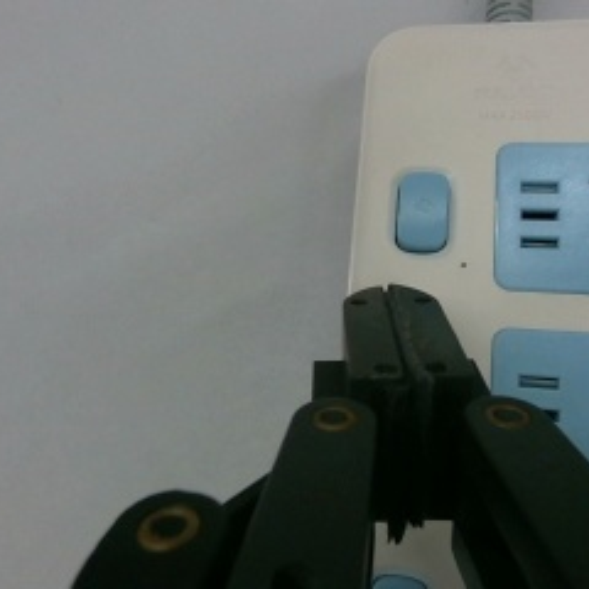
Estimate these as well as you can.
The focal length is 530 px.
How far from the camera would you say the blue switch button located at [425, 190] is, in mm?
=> Its depth is about 118 mm.
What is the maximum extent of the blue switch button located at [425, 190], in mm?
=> Somewhere around 19 mm.
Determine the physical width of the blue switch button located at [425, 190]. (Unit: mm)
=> About 11 mm, judging by the image.
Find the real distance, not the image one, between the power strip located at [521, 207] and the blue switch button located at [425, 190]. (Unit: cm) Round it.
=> I get 2 cm.
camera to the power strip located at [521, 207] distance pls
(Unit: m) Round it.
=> The camera is 0.12 m from the power strip located at [521, 207].
